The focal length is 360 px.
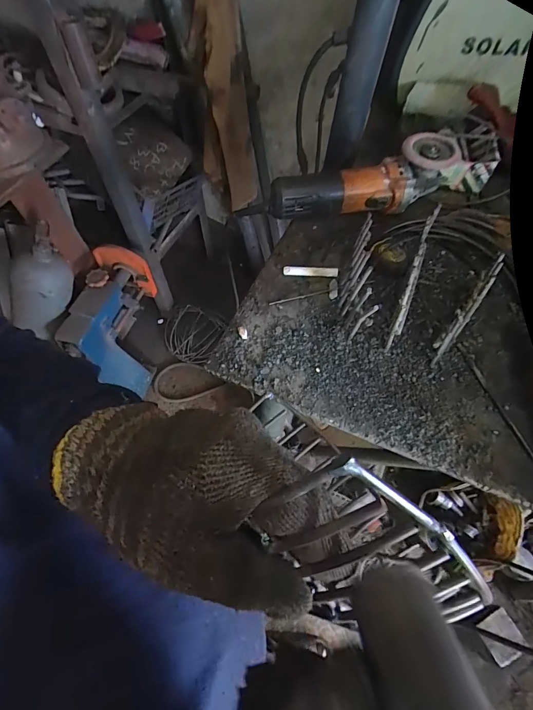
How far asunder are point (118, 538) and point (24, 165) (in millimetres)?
968

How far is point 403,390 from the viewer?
0.44 metres

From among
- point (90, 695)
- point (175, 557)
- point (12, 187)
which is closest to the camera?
point (175, 557)

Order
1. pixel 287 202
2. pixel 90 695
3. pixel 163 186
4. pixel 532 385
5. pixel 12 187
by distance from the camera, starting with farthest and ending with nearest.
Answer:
pixel 163 186 > pixel 12 187 > pixel 287 202 > pixel 532 385 > pixel 90 695

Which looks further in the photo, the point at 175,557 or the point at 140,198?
the point at 140,198

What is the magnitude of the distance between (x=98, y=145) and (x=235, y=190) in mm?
459

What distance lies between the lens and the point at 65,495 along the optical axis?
7.56 inches

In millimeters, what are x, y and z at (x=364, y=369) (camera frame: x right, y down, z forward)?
(122, 18, 454)

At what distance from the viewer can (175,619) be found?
0.22 meters

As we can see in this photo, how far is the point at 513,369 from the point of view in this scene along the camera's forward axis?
45.0 centimetres

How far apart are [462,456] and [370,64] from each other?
1.663ft

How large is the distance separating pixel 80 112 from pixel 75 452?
0.97m

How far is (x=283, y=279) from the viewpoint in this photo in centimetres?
52.2

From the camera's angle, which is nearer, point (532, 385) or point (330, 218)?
point (532, 385)

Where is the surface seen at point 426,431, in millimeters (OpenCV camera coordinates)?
(182, 87, 412)

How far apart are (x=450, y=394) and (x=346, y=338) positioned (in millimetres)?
141

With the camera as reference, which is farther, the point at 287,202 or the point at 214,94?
the point at 214,94

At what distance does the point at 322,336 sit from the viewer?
0.47m

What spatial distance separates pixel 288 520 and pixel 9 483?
0.483ft

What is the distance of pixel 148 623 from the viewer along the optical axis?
0.21 metres

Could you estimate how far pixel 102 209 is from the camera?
4.413ft

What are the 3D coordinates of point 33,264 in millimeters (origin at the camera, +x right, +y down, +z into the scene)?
(-612, -238, 952)

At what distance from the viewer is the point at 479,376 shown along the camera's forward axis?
453mm
